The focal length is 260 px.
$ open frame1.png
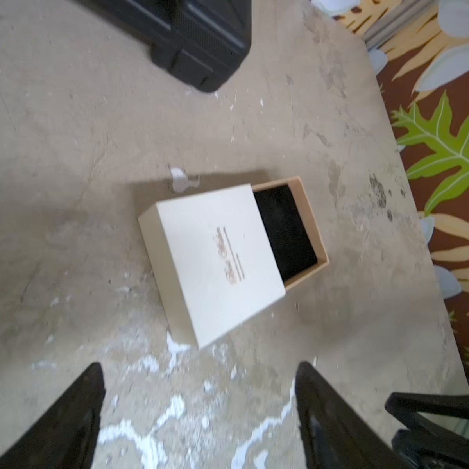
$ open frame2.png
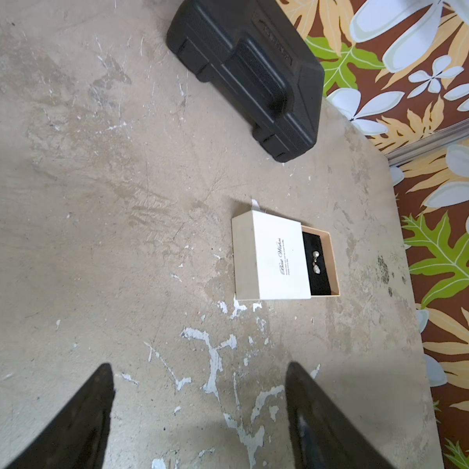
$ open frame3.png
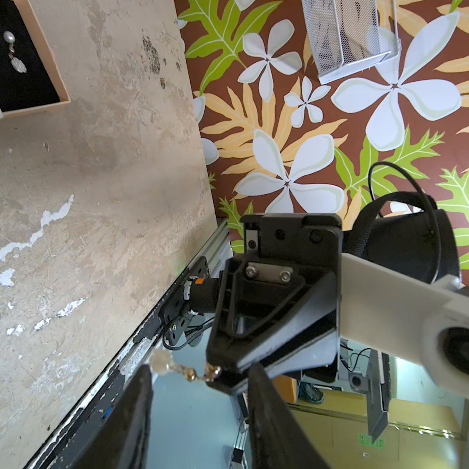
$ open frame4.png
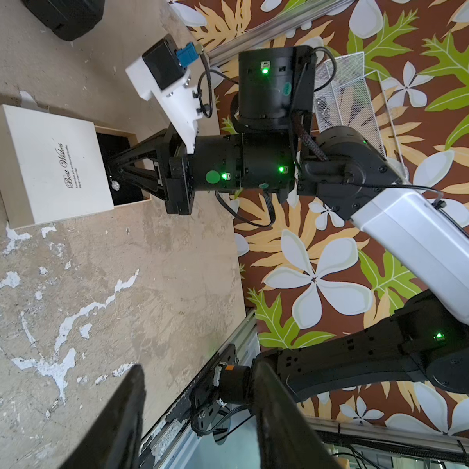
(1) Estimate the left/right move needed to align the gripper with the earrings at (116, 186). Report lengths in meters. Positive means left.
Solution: 0.108
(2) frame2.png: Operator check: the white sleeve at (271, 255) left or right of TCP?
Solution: right
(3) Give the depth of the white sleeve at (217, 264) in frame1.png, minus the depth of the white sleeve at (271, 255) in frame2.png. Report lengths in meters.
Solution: -0.110
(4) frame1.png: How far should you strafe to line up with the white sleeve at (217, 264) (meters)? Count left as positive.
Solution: -0.010
